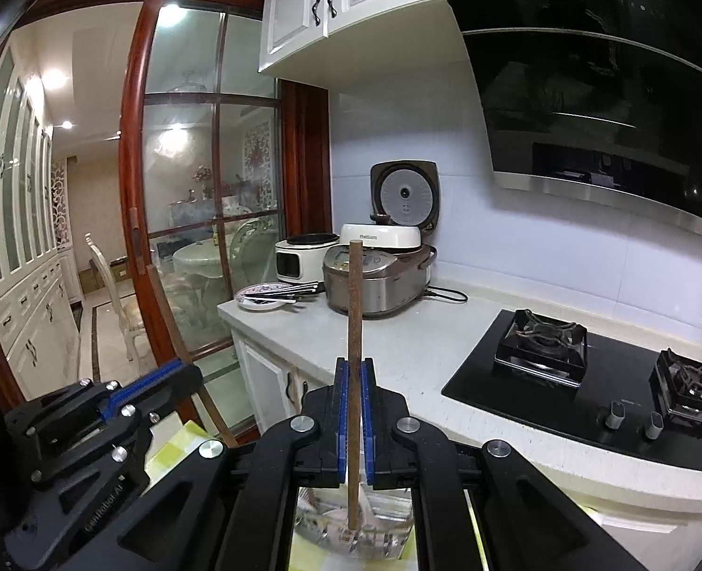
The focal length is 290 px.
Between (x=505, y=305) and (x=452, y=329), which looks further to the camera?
(x=505, y=305)

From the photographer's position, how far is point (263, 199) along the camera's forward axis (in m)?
1.161

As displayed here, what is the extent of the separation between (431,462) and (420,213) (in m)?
0.932

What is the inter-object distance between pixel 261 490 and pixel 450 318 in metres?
0.785

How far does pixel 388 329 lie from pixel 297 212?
2.468 ft

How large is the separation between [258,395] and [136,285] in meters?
0.592

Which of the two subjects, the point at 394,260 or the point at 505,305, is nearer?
the point at 394,260

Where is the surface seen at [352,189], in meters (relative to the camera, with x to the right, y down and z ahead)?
(0.008, -0.400, 1.161)

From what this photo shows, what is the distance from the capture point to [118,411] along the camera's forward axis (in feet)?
0.296

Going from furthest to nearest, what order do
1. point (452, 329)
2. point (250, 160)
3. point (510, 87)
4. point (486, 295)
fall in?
1. point (250, 160)
2. point (486, 295)
3. point (452, 329)
4. point (510, 87)

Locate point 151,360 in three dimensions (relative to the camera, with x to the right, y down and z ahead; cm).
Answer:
(-167.6, 60.9, 195.8)

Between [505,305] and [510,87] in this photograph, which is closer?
[510,87]

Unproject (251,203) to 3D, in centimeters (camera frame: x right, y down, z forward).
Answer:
(-40.9, -34.2, 111.9)

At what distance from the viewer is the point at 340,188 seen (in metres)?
1.207

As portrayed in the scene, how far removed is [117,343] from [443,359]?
120.78 inches

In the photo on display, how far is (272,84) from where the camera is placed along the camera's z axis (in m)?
1.018

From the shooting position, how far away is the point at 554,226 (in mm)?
690

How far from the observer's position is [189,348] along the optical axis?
3.327 ft

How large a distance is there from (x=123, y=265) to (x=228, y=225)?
4.986 m

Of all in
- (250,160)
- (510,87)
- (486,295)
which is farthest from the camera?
(250,160)

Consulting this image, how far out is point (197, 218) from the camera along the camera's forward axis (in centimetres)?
94.4

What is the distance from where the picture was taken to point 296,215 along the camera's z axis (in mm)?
1248

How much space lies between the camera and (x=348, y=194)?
3.893 feet
